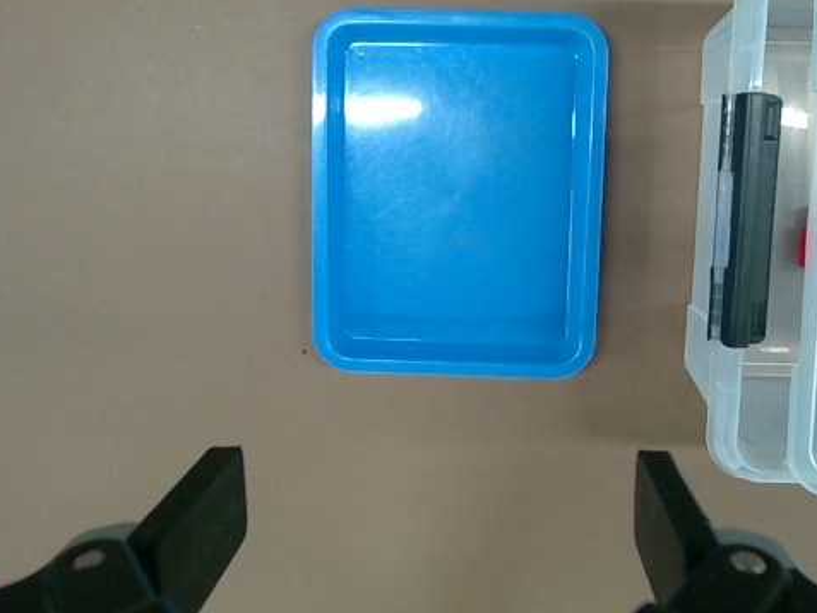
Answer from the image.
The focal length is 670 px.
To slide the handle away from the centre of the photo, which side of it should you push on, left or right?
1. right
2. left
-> 2
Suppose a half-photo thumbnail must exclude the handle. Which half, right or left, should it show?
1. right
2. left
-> 2
